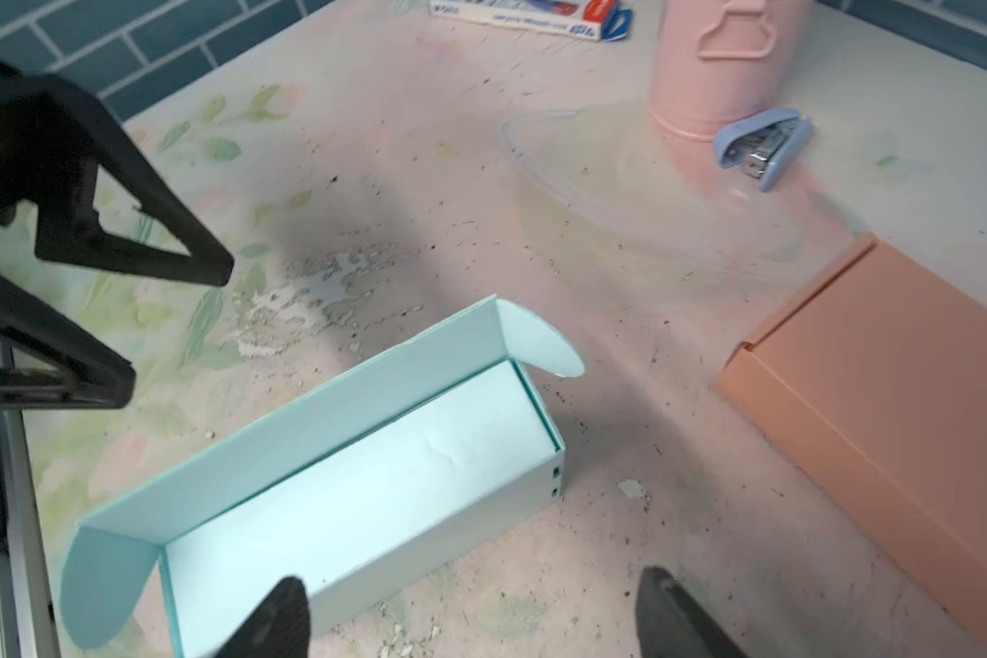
Seen in this image, does the gripper lie right or left of the light-blue paper box near (413, 458)?
right
Which lies at a greater distance from the gripper's fingertips, the orange box near (959, 437) or the pink bucket near (736, 13)?
pink bucket
Quick one: in the image, is the pink bucket near (736, 13) down or up from the light-blue paper box near (413, 458)?
up
